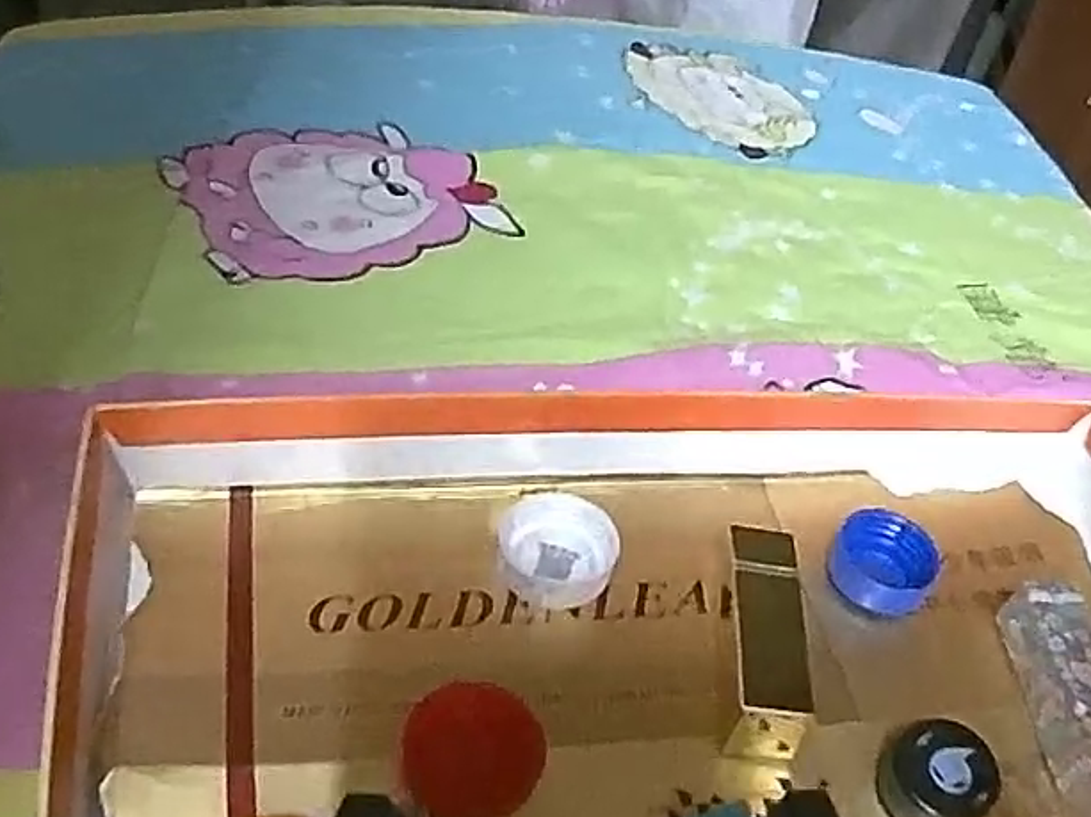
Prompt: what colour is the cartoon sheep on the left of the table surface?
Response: it's pink with a white face and belly.

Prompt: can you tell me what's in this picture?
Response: a shallow open box holding some round caps, a shiny gold rectangular object and a clear patterned packet sits on a colourful surface with cartoon sheep on it.

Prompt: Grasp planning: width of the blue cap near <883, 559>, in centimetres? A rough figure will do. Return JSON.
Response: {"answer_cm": 3}

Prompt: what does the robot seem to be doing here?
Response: it looks like it's picking up or sorting small items in a box, though nothing is clearly being held yet.

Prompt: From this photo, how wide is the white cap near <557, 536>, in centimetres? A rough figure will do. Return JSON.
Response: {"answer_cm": 3}

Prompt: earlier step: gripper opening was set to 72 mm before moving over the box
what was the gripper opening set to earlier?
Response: 72 mm

